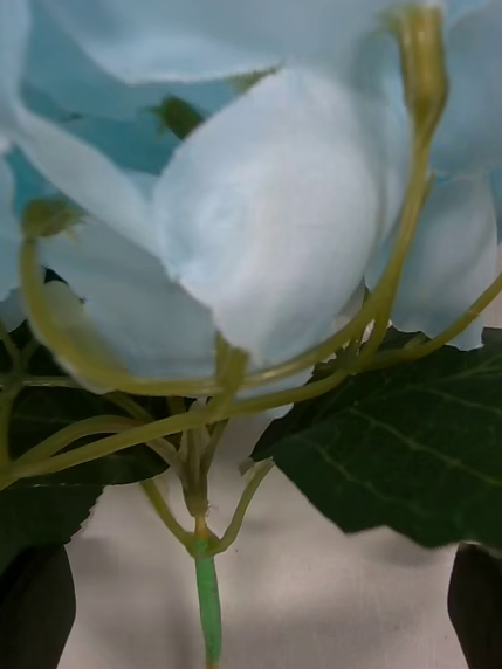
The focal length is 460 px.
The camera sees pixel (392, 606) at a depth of 11.2 centimetres.
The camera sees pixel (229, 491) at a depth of 10.8 centimetres.
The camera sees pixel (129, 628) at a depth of 11.3 centimetres.
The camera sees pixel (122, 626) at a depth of 11.3 centimetres.
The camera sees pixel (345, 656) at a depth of 11.4 centimetres.
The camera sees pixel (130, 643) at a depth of 11.4 centimetres.
